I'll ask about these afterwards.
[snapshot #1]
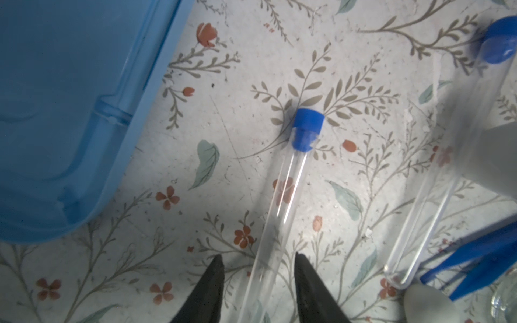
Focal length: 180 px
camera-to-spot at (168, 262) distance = 108 mm.
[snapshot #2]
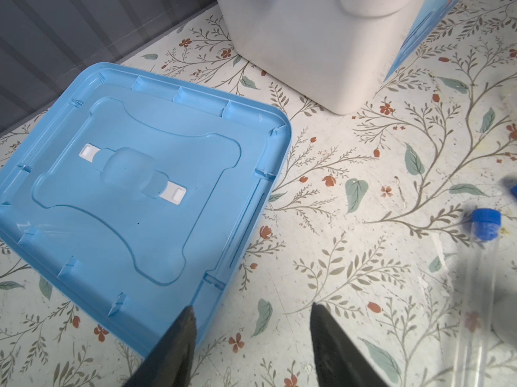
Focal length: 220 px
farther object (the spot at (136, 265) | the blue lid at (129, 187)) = The blue lid at (129, 187).
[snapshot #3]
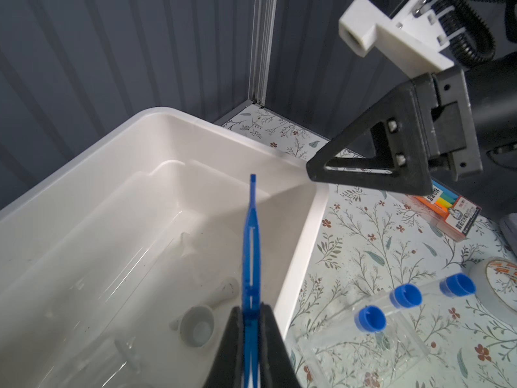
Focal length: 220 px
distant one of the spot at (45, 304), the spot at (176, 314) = The spot at (176, 314).
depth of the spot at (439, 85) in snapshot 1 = 114 mm.
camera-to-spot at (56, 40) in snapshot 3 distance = 251 mm.
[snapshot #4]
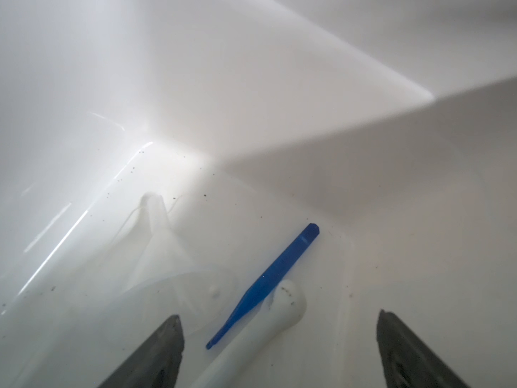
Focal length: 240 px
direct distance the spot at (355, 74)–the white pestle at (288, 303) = 135 mm.
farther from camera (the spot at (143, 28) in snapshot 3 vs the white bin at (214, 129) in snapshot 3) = The spot at (143, 28) in snapshot 3.
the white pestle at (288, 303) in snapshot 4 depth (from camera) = 161 mm.
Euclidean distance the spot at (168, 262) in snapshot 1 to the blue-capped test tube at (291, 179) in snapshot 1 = 87 mm.
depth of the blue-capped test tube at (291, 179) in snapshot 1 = 111 mm.
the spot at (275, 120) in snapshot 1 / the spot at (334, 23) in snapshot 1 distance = 63 mm.
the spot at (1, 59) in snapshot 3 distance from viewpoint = 223 mm.
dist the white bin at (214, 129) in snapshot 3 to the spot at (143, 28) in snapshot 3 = 221 mm.
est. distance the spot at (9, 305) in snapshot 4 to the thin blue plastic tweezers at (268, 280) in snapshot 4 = 133 mm.
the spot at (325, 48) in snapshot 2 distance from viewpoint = 175 mm.
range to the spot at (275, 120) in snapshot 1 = 107 mm.
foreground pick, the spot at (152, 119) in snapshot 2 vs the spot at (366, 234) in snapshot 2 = The spot at (366, 234) in snapshot 2.
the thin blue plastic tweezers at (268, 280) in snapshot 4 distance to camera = 164 mm.
